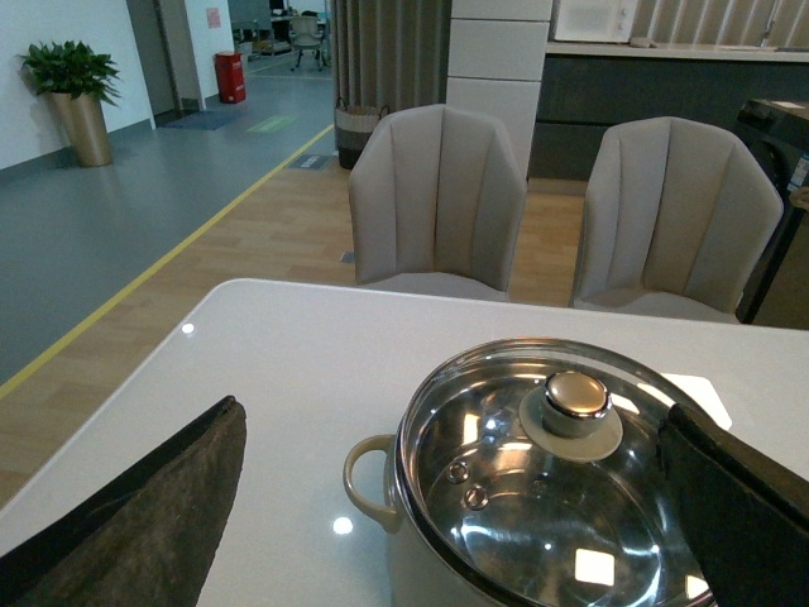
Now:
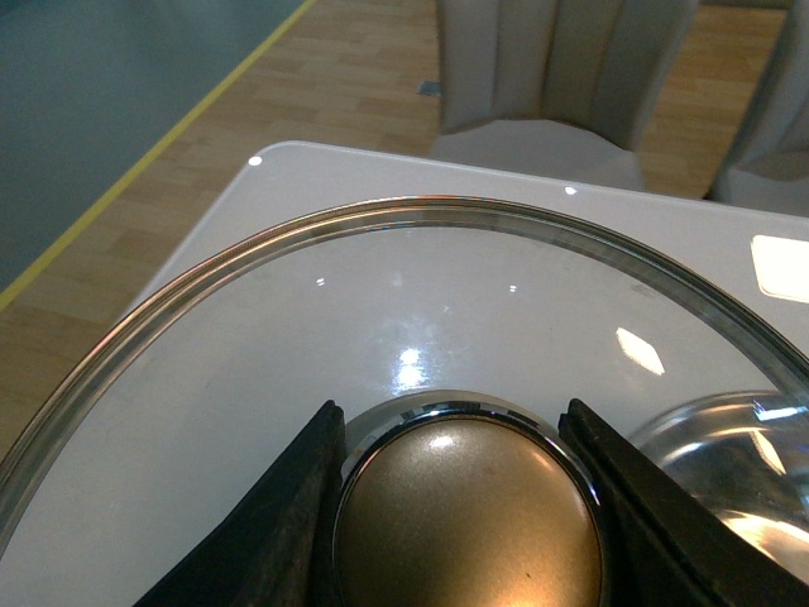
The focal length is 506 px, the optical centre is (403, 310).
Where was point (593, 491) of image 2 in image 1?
on the gripper
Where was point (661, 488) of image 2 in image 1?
on the gripper
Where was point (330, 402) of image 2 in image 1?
on the gripper
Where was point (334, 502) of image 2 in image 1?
on the gripper
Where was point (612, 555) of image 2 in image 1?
on the gripper
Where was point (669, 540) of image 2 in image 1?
on the gripper
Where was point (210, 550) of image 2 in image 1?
on the gripper
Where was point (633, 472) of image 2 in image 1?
on the gripper
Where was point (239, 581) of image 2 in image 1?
on the gripper
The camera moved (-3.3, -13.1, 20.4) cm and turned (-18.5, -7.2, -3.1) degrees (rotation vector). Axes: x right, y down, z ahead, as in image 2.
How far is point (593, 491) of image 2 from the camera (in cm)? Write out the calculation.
In image 1: it moves with the camera, so can't triangulate
Estimated depth ≈ 7.9 cm
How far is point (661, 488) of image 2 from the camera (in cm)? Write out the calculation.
In image 1: it moves with the camera, so can't triangulate
Estimated depth ≈ 7.3 cm
